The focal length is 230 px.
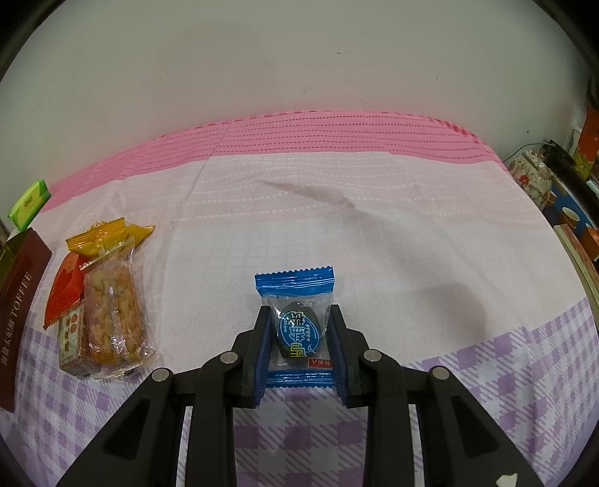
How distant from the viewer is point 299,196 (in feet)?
0.66

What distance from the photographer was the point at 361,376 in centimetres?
7.1

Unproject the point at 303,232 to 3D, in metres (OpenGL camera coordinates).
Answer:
(0.005, 0.018, -0.174)

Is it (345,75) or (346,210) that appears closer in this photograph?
(346,210)

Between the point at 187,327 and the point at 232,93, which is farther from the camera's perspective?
the point at 232,93

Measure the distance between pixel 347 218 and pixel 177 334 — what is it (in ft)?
0.49

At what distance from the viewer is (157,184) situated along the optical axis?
0.24 m

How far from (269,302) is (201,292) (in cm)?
6.1

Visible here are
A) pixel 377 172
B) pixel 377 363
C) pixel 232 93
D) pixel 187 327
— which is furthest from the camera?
pixel 232 93

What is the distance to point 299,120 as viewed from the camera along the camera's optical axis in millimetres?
335

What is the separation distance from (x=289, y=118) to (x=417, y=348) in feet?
1.23

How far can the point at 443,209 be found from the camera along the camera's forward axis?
0.624 feet

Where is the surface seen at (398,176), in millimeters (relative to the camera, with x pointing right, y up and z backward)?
(109, 87, -224)

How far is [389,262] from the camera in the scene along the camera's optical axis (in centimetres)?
15.2

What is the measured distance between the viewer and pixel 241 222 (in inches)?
7.22

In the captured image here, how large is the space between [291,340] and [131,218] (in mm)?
223

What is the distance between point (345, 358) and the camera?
77 mm

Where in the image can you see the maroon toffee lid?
(19, 311)
